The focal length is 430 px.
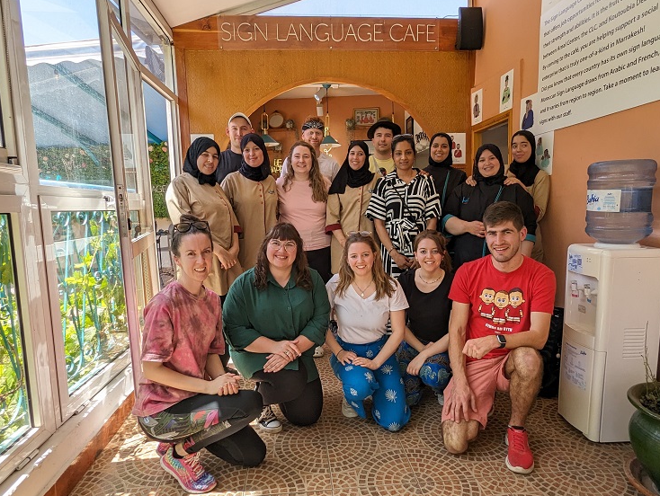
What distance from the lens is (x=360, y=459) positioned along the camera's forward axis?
194cm

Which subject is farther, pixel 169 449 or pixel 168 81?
pixel 168 81

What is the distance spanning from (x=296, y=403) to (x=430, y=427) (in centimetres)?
70

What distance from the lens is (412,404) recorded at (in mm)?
2386

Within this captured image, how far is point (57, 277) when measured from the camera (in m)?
1.90

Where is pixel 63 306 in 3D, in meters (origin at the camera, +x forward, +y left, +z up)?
(2.03, 1.24, -0.28)

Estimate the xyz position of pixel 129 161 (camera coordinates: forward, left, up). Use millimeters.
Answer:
(2985, 1371, 594)

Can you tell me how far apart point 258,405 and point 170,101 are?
3.74 m

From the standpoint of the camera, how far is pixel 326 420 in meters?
2.29

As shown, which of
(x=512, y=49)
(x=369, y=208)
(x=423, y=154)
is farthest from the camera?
(x=423, y=154)

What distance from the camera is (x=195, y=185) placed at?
2.67 metres

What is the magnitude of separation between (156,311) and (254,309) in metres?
0.51

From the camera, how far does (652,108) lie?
214 cm

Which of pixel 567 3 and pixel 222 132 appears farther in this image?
pixel 222 132

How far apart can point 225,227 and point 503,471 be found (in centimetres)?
203

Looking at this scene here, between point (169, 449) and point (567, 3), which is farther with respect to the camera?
point (567, 3)

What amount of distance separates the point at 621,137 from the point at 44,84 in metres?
2.96

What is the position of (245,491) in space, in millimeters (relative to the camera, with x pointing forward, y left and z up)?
(1757, 344, -999)

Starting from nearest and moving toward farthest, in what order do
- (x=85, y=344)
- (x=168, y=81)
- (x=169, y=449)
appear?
1. (x=169, y=449)
2. (x=85, y=344)
3. (x=168, y=81)

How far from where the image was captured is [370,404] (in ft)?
7.86

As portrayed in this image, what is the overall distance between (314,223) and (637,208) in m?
1.86

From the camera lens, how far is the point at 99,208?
2.41 meters

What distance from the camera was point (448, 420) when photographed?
6.49 ft
